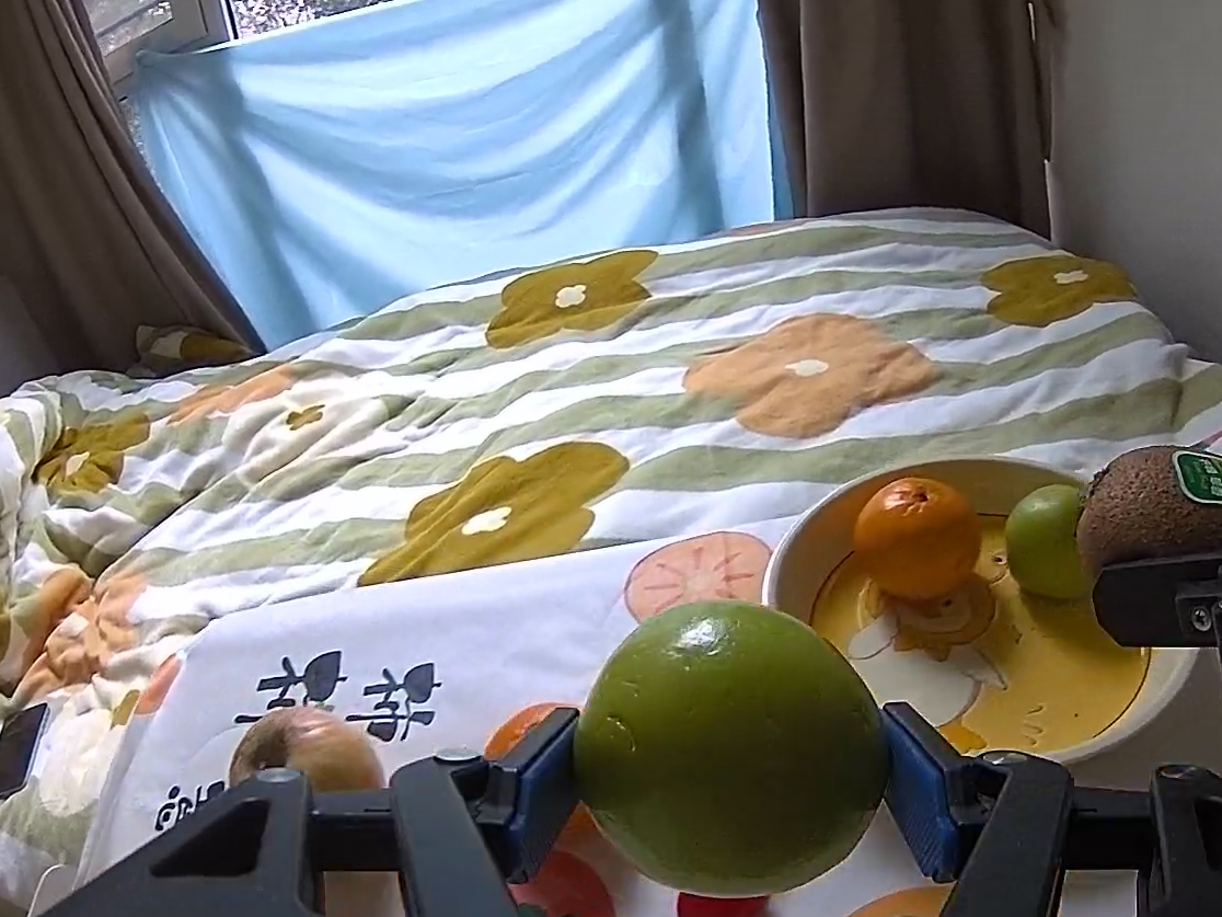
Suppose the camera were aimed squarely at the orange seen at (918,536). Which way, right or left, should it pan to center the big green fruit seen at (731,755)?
left
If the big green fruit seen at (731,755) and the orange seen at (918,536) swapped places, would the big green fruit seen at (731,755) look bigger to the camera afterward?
no
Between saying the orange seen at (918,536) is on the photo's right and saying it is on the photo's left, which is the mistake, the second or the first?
the second
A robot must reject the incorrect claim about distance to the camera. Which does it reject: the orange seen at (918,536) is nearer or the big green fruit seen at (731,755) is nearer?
the orange is nearer
